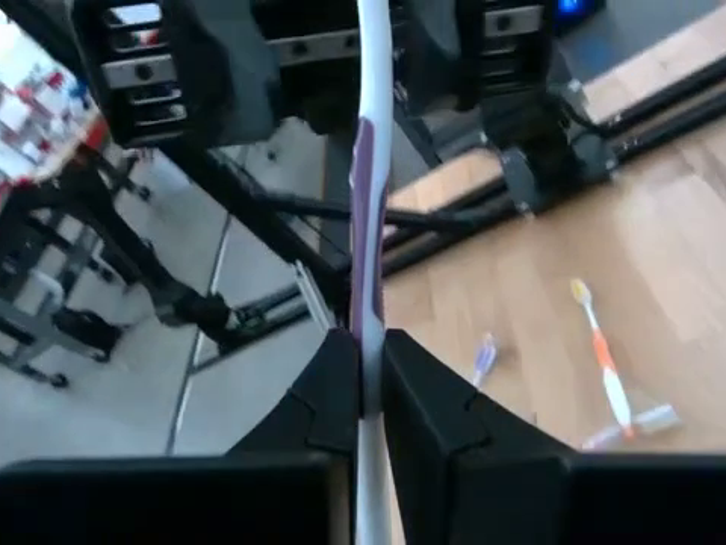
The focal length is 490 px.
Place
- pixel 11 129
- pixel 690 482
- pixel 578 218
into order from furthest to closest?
1. pixel 11 129
2. pixel 578 218
3. pixel 690 482

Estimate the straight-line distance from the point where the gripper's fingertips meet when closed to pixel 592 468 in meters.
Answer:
0.07

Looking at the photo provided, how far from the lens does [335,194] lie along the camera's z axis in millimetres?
2762

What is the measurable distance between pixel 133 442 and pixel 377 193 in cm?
287.2

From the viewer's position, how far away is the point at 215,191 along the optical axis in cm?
63.5

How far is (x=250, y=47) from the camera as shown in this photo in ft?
0.55

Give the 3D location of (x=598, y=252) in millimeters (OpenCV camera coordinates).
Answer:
(261, -23, 567)

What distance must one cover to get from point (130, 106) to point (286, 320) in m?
0.68

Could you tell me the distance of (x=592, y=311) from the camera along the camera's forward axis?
0.53 metres

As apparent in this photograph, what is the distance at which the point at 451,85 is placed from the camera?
0.620 ft

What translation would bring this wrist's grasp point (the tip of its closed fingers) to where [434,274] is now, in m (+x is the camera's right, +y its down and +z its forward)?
(0.097, -0.015, 0.590)

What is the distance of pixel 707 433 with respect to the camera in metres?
0.41

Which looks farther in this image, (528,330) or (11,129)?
(11,129)

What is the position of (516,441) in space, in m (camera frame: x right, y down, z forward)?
(0.019, 0.021, 0.062)

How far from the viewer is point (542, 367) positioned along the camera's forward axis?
52.6cm

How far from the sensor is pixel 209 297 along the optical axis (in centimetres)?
85.0

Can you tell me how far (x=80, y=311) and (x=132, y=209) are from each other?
60.35 inches

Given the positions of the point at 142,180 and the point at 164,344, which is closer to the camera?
the point at 164,344

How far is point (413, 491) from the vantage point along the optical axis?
0.08 meters

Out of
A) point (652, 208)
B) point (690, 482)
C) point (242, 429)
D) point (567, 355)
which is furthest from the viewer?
point (242, 429)

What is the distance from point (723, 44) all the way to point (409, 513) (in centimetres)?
75.7

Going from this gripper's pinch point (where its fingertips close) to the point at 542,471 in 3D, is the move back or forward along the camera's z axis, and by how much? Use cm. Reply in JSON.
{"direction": "back", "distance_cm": 6.7}

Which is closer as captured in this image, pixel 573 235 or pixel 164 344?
pixel 573 235

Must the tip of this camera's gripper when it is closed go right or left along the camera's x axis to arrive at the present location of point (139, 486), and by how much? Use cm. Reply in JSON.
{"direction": "left", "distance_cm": 1.7}

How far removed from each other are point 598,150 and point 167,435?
7.846ft

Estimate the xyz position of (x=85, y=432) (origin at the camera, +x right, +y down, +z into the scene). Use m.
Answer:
(-1.722, 0.989, 2.910)

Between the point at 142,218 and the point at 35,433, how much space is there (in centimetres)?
214.2
